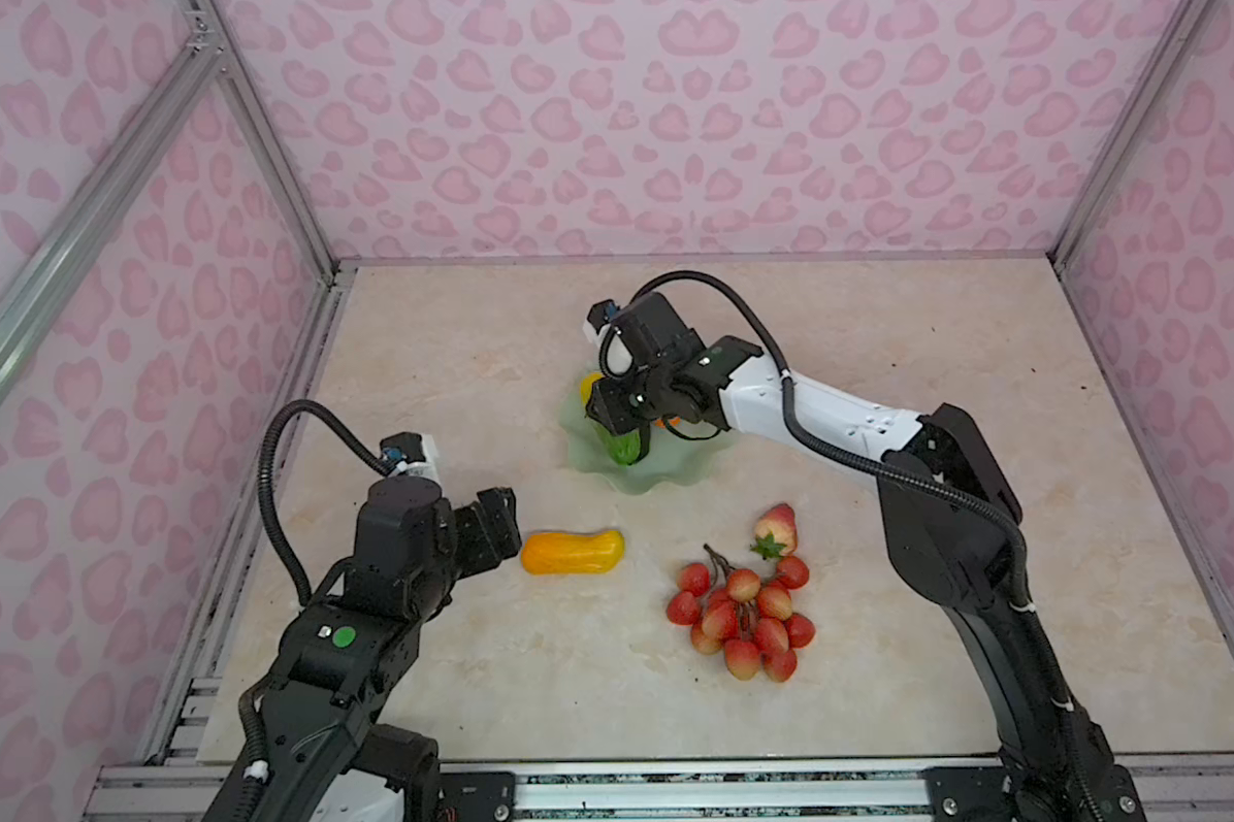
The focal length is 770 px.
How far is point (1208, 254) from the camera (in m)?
0.97
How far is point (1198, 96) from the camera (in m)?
0.97
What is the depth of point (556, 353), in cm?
111.9
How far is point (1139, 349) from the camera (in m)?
1.10
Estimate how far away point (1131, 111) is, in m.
1.05
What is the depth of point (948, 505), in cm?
49.2
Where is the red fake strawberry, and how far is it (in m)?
(775, 530), 0.890 m
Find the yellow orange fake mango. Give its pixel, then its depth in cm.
(597, 551), 88.8 cm
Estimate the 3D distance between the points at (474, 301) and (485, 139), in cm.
25.1
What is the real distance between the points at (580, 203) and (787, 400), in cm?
65.3
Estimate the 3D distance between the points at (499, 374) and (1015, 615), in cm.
72.1
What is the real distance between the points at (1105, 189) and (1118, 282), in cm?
13.9
